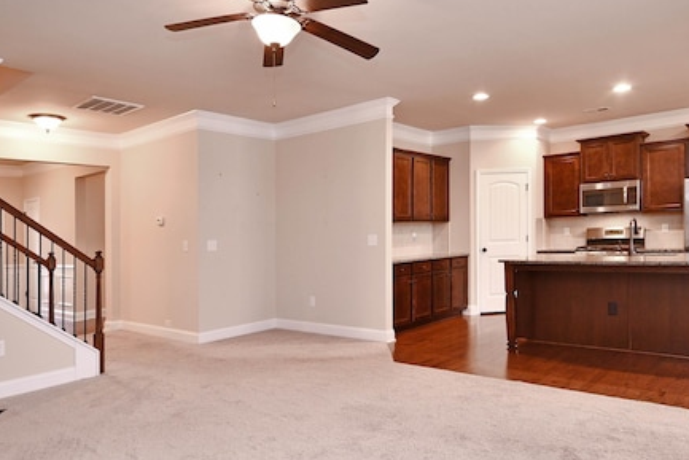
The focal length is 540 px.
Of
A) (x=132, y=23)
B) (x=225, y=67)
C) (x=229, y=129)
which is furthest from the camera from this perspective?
(x=229, y=129)

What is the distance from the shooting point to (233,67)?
4.57 meters

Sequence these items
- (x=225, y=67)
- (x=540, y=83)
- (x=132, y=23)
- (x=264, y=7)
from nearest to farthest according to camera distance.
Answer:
(x=264, y=7)
(x=132, y=23)
(x=225, y=67)
(x=540, y=83)

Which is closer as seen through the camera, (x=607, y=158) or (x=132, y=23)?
(x=132, y=23)

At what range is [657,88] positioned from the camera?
5644 mm

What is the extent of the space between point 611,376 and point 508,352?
1.06 meters

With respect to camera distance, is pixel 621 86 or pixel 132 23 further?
pixel 621 86

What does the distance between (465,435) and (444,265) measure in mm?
4299

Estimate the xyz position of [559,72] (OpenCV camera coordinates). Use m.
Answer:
(1.97, -1.44, 5.03)

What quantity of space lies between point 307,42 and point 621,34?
233cm

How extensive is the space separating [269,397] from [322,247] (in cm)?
272

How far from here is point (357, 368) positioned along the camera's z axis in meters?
4.71

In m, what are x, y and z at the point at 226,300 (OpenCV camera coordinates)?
(-1.39, 0.83, 6.29)

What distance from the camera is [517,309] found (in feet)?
18.0

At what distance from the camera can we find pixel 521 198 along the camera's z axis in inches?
303

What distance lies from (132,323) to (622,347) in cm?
563

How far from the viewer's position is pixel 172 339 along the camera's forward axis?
6165 mm

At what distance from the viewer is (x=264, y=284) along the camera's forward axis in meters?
6.78

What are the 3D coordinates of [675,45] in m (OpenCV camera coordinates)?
(2.62, -1.45, 4.35)

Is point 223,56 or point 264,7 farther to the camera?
point 223,56

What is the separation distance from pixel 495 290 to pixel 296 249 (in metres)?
3.02

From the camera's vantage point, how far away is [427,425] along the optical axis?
3.27m

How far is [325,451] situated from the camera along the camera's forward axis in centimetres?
290
